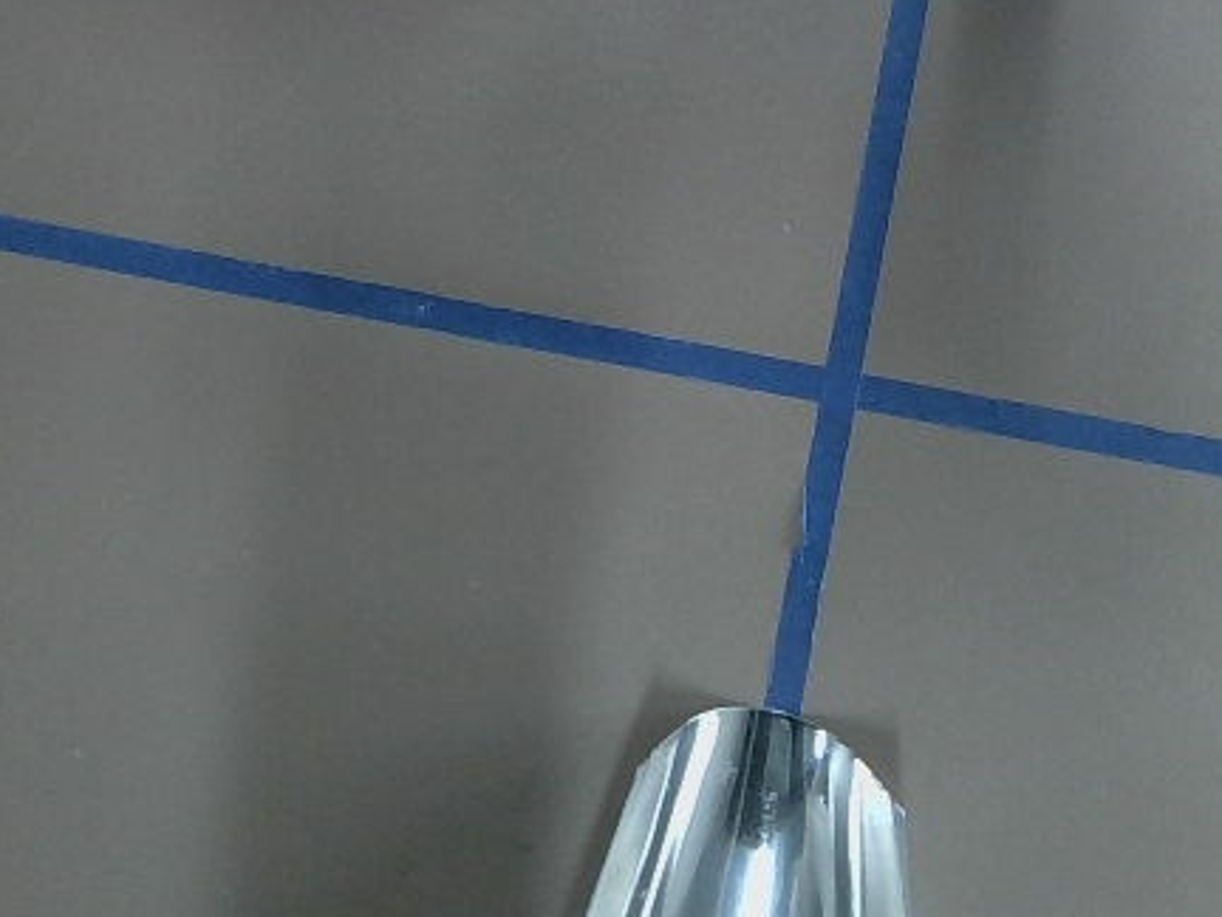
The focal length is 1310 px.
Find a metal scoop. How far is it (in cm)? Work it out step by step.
Position in the image: (759, 847)
Endpoints: (615, 834), (903, 834)
Size in pixels = 903 − 615 = 288 px
Real size ≈ 7.6 cm
Distance = focal length × real size ÷ size in pixels = 1310 × 7.6 ÷ 288 = 34.6 cm
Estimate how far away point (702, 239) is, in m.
0.37
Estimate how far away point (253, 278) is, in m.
0.37
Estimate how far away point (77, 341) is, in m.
0.37
